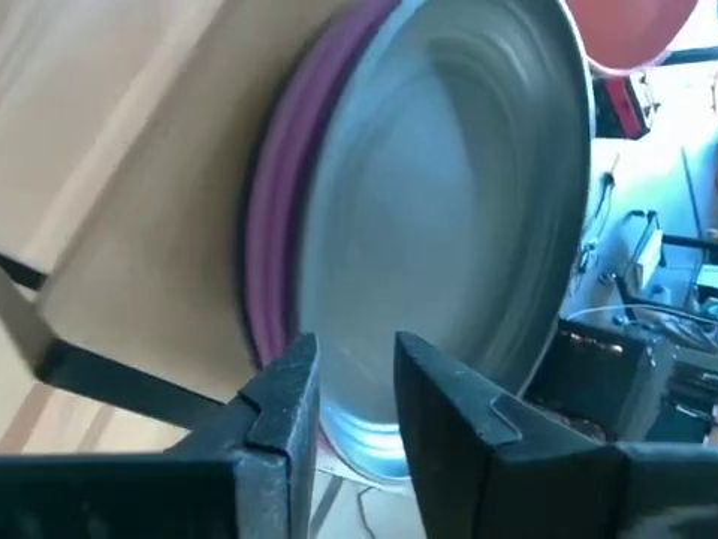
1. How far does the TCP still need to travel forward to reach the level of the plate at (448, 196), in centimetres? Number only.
11.7
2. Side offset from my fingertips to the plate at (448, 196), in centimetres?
right: 4.8
